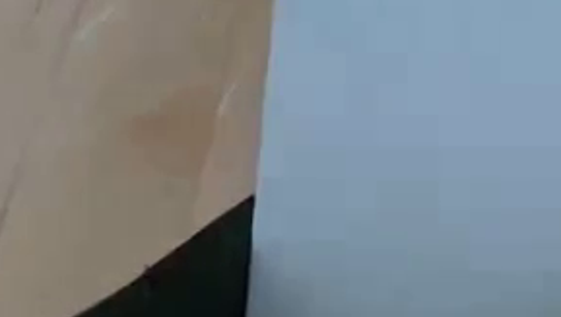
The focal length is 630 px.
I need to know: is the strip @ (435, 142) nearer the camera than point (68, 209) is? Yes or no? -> Yes
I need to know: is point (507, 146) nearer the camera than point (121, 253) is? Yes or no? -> Yes
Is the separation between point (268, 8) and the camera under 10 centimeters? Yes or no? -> No
